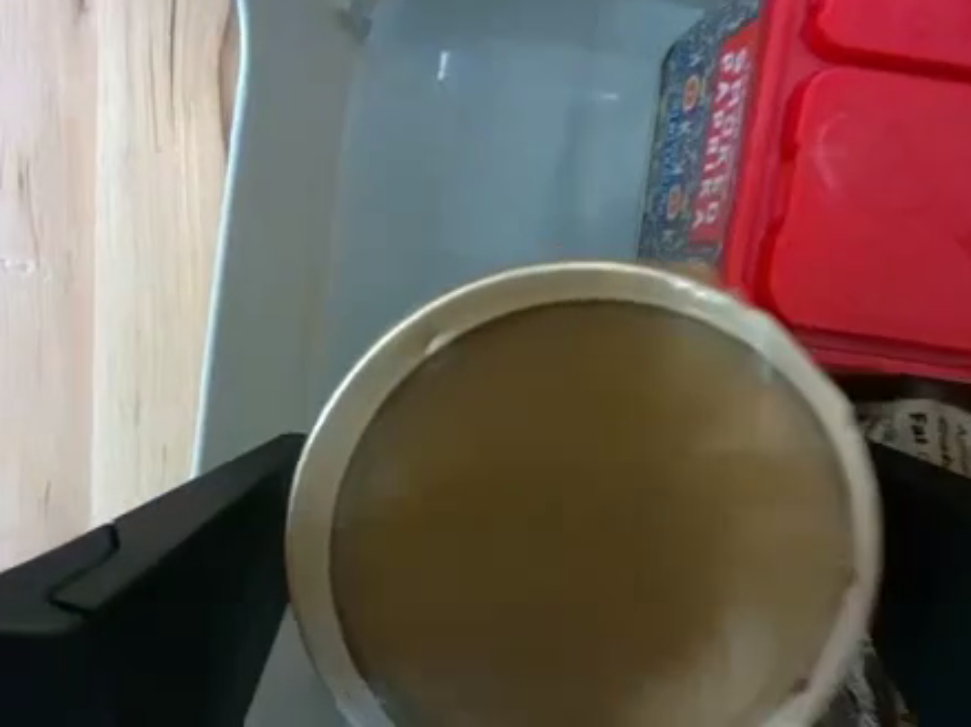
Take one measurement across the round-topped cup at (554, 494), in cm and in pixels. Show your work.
Physical size ≈ 6.2 cm
Edge pixels: (291, 494), (878, 494)
Size in the image = 878 - 291 = 587 px
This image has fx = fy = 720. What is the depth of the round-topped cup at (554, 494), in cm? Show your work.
Depth = focal length · physical size / size in the image = 720 · 6.2 / 587 = 7.6 cm
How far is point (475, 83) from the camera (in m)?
0.172
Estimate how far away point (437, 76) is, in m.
0.172
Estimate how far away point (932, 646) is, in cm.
8.1
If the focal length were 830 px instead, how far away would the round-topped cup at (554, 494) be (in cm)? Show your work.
Depth = focal length · physical size / size in the image = 830 · 6.2 / 587 = 8.8 cm
